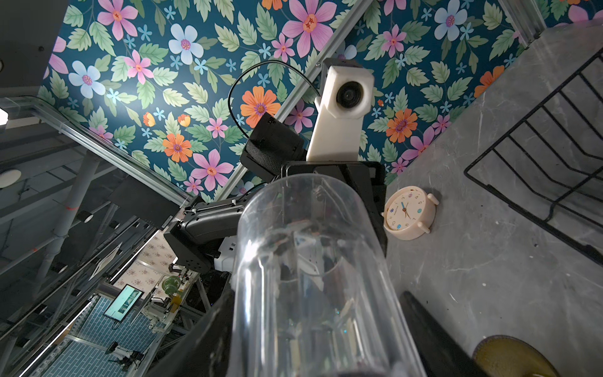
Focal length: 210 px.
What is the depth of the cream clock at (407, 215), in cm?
48.9
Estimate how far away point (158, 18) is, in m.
0.55
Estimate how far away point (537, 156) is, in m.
0.38
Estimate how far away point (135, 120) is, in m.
0.64
